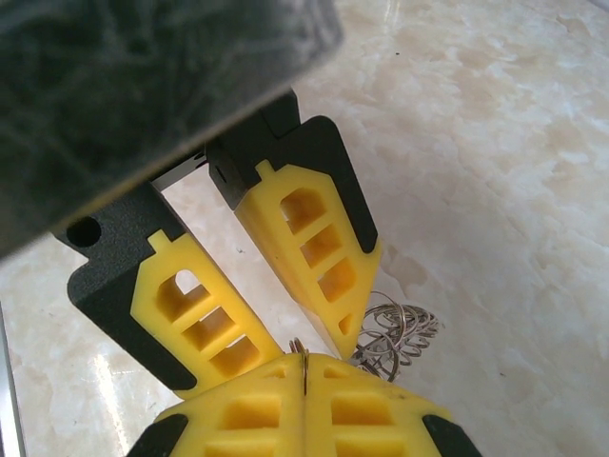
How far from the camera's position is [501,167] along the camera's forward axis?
33.6 centimetres

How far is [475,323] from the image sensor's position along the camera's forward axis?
0.876ft

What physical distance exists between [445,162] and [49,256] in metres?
0.346

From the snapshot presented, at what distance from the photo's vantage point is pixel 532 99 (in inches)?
14.96

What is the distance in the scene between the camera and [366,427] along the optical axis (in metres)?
0.061

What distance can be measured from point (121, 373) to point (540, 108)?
0.442 m

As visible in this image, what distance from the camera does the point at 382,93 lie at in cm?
38.7

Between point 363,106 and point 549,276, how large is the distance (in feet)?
0.745

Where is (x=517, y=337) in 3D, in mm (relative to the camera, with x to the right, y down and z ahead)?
(149, 74, 261)

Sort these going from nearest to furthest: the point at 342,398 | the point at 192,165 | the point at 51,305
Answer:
the point at 342,398 → the point at 192,165 → the point at 51,305

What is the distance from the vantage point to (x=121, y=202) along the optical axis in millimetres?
77

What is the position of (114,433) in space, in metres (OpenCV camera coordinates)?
(-0.120, 0.127, 0.235)

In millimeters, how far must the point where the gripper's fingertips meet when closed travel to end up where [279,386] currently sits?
21

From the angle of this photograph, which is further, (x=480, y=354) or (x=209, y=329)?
(x=480, y=354)

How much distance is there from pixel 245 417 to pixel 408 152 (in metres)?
0.314

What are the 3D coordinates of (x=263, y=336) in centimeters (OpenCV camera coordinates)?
(-1.1, 2.6, 9.5)

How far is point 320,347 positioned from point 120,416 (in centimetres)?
13.7

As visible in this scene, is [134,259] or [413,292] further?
[413,292]

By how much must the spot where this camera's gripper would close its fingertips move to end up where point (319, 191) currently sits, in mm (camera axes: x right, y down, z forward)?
(3, -45, 0)

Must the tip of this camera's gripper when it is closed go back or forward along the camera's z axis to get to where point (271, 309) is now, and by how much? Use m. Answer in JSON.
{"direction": "forward", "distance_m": 0.181}

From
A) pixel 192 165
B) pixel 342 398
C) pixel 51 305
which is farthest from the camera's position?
pixel 51 305

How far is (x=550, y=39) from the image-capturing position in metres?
0.429

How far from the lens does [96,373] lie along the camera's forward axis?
0.253 metres

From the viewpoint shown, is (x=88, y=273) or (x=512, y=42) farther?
(x=512, y=42)

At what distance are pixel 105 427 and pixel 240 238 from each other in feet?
0.512

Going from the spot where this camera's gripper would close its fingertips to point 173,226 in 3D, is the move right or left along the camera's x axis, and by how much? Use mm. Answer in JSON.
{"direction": "left", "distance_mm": 29}

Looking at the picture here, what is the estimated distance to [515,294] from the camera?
27.7 cm
